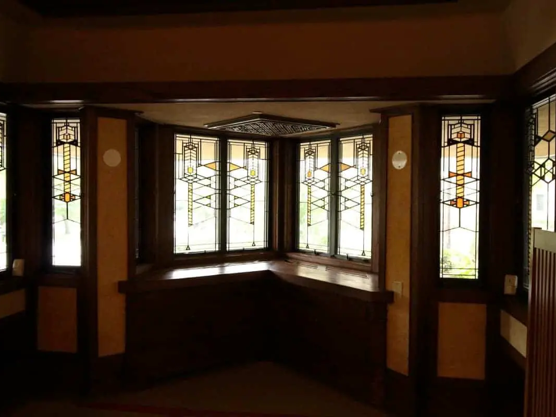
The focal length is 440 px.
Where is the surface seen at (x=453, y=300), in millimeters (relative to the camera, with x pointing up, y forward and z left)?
(-638, 3051, -1219)

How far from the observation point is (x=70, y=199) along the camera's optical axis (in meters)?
3.47

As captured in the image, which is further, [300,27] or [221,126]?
[221,126]

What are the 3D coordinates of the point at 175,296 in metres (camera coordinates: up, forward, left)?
(-0.73, 3.63, 0.85)

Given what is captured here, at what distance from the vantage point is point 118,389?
136 inches

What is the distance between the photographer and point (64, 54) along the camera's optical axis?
3.11 metres

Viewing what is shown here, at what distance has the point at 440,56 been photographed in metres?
2.81

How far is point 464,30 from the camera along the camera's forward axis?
2777 mm

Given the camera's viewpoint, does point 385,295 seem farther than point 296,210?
No

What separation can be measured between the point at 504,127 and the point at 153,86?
94.4 inches

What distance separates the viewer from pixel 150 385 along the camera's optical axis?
11.7ft

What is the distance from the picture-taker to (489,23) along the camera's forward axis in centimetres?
275

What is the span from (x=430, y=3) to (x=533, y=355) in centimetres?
205

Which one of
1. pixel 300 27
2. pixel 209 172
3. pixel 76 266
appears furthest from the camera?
pixel 209 172

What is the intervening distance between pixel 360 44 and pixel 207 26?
40.9 inches

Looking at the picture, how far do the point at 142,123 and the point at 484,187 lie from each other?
280 cm

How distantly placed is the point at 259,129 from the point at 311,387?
7.33ft

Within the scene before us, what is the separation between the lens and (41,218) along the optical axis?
3.47m

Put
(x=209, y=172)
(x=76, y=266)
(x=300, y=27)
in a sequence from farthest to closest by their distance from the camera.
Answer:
(x=209, y=172), (x=76, y=266), (x=300, y=27)

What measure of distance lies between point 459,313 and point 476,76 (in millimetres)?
1579

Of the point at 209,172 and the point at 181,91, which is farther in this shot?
the point at 209,172

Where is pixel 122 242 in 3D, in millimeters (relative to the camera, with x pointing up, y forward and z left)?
(-265, 3453, 1226)

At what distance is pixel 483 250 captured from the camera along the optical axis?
3078 millimetres
